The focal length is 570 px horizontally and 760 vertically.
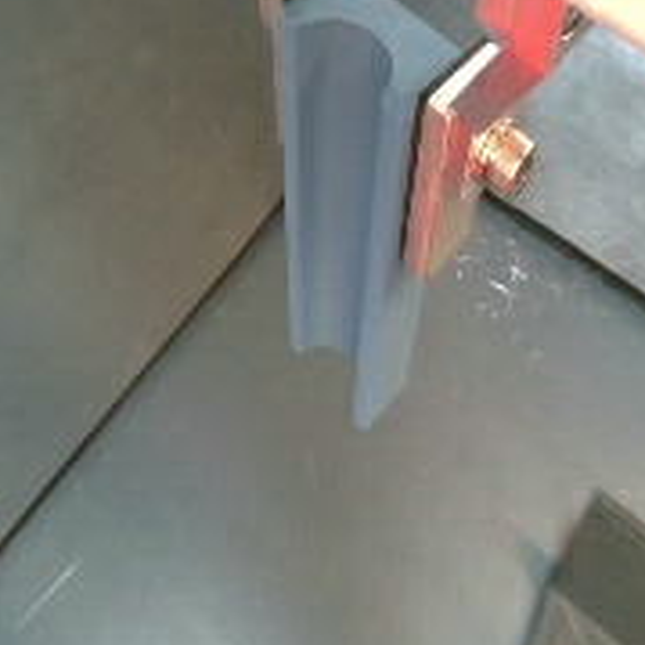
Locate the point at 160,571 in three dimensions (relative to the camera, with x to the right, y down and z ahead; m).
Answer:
(-0.073, 0.084, 0.259)

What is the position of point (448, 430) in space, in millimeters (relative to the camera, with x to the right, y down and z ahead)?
(65, 42, 294)

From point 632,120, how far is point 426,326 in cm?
15.0

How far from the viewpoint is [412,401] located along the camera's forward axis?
30.0cm

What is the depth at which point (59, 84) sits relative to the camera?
0.260 metres

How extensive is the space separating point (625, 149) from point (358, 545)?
8.96 inches

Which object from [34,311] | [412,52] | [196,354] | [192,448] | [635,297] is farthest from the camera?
[635,297]

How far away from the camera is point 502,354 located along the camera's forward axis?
0.314m

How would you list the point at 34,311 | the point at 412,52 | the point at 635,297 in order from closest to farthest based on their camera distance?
the point at 412,52, the point at 34,311, the point at 635,297

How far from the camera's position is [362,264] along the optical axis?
0.169m

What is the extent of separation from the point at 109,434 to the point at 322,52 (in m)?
0.206

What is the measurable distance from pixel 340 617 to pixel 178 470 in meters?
0.093

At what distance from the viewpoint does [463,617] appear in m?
0.257

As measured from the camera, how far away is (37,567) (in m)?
0.257

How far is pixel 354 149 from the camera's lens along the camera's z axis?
0.145 metres

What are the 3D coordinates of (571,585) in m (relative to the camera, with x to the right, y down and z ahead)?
(0.111, 0.088, 0.253)

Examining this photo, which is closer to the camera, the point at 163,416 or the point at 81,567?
the point at 81,567

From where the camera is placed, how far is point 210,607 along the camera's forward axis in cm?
25.4

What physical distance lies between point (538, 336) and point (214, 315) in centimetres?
18.4

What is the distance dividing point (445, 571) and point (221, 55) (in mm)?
234

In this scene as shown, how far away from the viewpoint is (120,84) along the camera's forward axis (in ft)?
0.912

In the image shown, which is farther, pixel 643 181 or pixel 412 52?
pixel 643 181

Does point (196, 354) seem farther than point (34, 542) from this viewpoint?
Yes
